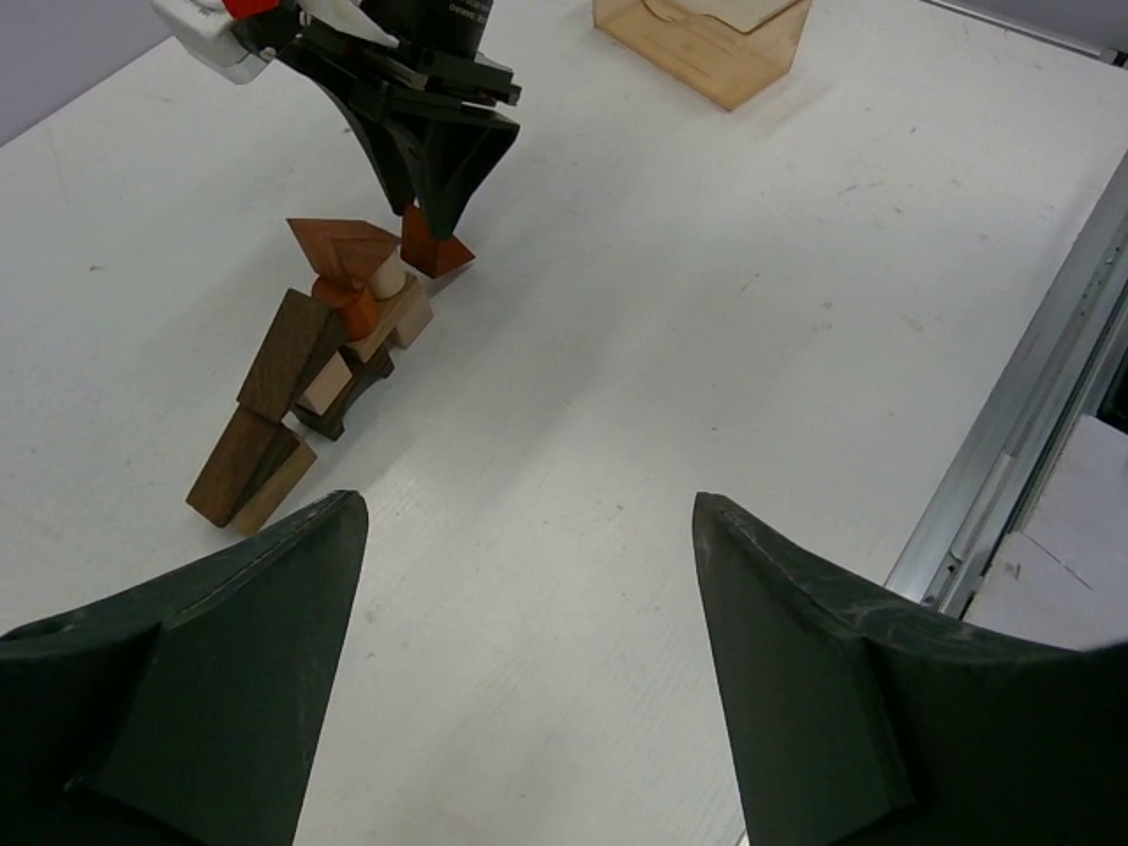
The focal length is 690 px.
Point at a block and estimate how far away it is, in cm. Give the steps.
Position in the image: (279, 485)
Opposite edges: (239, 532), (310, 449)
Apparent span = √((310 − 239)² + (532 − 449)²) = 109 px
Real span ≈ 5.8 cm
Depth = focal length × real span / apparent span = 690 × 5.8 / 109 = 36.7 cm
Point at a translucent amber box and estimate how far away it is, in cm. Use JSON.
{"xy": [727, 48], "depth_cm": 48.4}
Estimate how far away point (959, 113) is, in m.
0.51
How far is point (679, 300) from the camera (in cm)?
44.3
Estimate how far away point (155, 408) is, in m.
0.42
